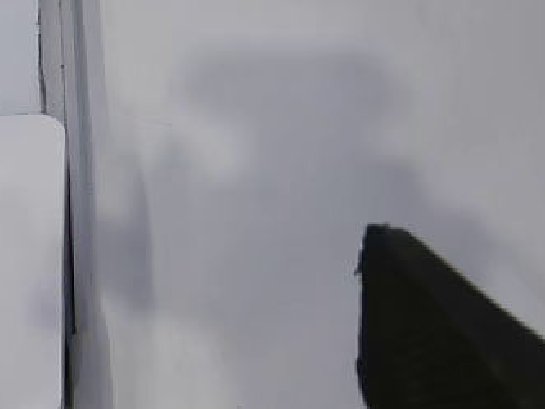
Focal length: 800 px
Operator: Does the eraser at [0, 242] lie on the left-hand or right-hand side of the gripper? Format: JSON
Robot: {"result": "left"}
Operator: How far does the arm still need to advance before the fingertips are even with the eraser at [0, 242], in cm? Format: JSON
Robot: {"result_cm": 14.8}
